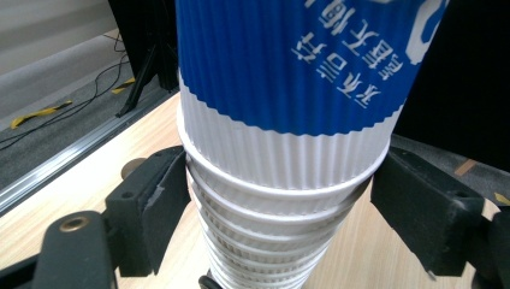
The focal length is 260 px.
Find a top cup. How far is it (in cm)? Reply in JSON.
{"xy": [300, 68], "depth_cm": 4.6}
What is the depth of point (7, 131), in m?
1.301
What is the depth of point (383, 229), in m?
0.363
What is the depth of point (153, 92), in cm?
158.2
